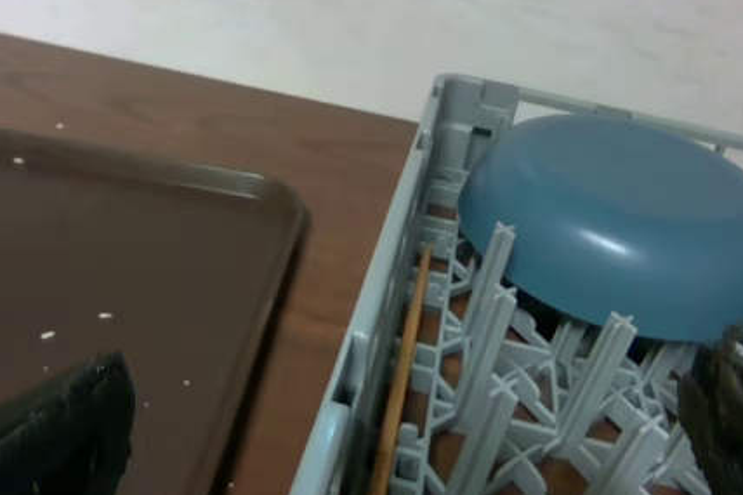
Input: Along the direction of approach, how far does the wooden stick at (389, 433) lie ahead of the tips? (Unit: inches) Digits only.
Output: 4.6
